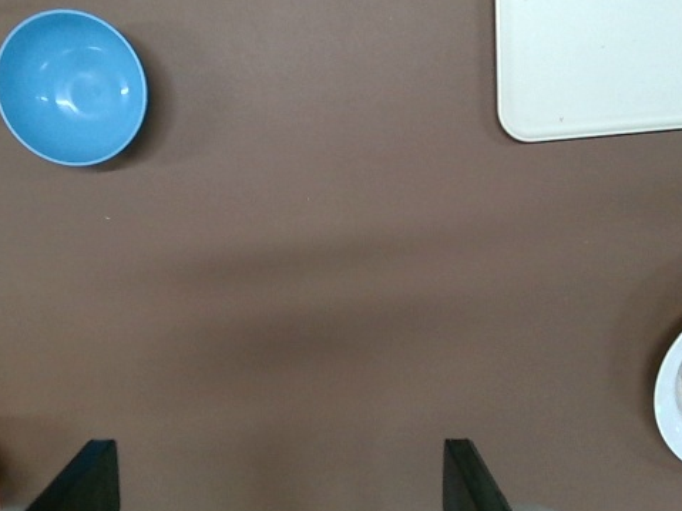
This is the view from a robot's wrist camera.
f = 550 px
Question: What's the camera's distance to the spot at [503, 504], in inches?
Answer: It's about 4.7 inches away.

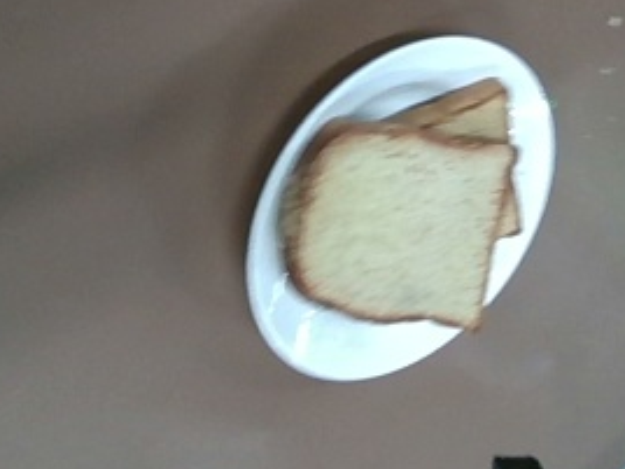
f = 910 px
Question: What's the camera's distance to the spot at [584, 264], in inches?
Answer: It's about 28.7 inches away.

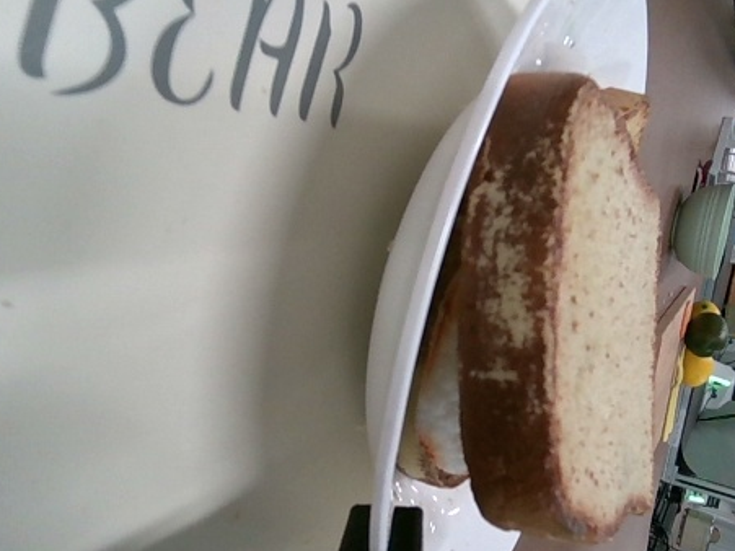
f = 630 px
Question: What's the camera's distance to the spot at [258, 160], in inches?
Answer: It's about 5.6 inches away.

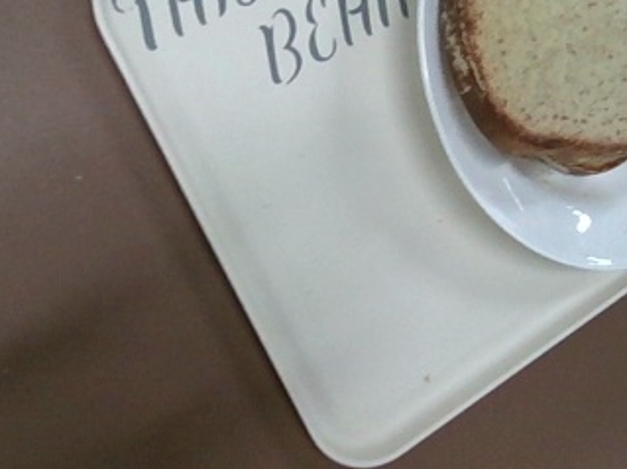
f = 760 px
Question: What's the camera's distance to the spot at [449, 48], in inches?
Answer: It's about 12.9 inches away.

